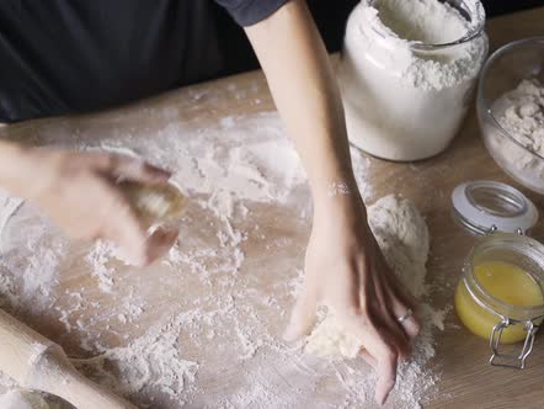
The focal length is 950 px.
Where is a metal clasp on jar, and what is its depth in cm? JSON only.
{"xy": [510, 357], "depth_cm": 81.2}
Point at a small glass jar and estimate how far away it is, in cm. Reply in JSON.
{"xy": [502, 270], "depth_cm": 81.9}
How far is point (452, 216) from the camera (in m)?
0.900
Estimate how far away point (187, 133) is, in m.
0.955
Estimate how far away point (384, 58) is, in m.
0.861
